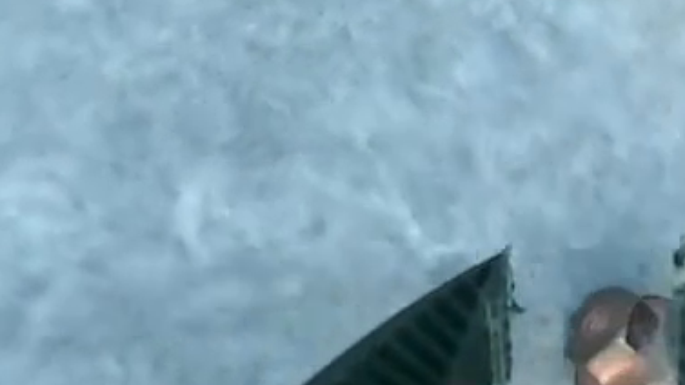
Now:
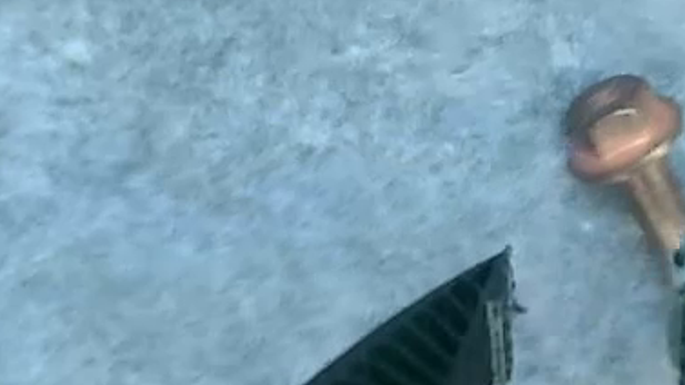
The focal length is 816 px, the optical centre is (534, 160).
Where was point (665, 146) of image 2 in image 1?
out of view
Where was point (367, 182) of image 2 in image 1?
out of view
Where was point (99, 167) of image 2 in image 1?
out of view
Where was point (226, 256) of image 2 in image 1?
out of view
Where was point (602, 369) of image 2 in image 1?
out of view
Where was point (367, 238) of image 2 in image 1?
out of view
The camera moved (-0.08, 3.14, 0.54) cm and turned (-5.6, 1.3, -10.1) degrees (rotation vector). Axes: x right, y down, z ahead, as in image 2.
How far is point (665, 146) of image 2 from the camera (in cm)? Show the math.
Same point in image 1: out of view, so can't triangulate
Estimated depth ~ 12.9 cm
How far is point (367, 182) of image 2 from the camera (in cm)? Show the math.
Same point in image 1: out of view, so can't triangulate
Estimated depth ~ 14.2 cm
